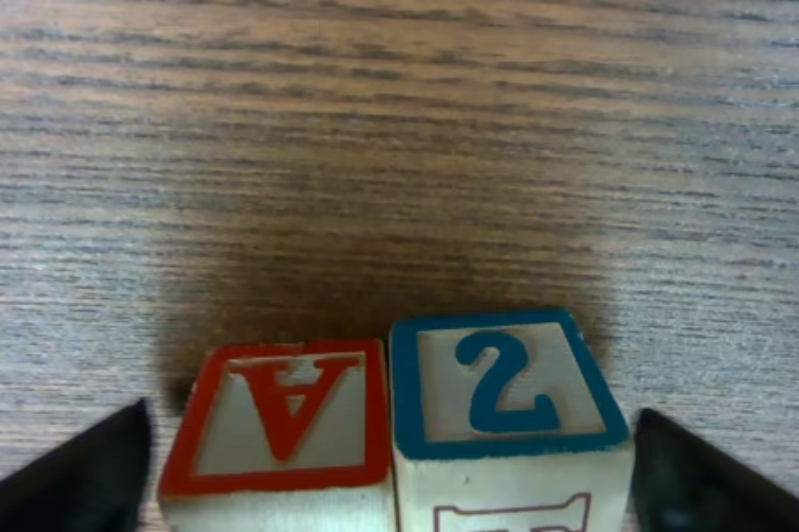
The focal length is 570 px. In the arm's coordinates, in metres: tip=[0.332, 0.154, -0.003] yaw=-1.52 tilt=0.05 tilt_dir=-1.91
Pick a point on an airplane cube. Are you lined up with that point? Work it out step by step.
Airplane cube: pixel (511, 437)
Going straight down, the gripper lands at: (387, 399)
Error right in the picture ~ 0.015 m
Error up in the picture ~ 0.017 m, ignoring height (the point only appears below the landing spot because of the viewpoint)
Picture right, in the arm's axes = (cos(yaw), sin(yaw)) = (cos(-1.52), sin(-1.52)) = (0.051, -0.999)
Picture up, in the arm's axes = (-sin(yaw), cos(yaw)) = (0.999, 0.051)
Move = error right * picture right + error up * picture up = 0.015 * (0.051, -0.999) + 0.017 * (0.999, 0.051) = (0.018, -0.014) m
Goal = tip + move = (0.332, 0.154) + (0.018, -0.014) = (0.350, 0.140) m
Distance to move = sqrt(0.018**2 + (-0.014)**2) = 0.023 m
Lined up (within 0.02 m)? 0.023 >= 0.02, so no
